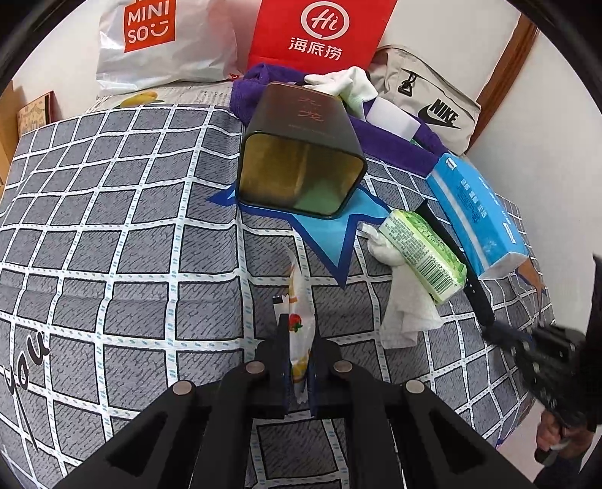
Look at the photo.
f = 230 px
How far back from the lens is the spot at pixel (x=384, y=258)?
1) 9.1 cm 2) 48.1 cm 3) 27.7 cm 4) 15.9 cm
4)
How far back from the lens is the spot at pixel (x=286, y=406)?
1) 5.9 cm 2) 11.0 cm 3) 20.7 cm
1)
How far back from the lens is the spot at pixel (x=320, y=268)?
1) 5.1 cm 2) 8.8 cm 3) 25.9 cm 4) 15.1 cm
4)
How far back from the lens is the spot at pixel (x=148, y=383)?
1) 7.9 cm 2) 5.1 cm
1)
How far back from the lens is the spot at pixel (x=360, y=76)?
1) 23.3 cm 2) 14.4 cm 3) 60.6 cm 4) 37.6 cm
1)
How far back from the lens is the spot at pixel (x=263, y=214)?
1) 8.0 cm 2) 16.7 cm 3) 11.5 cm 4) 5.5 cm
2)
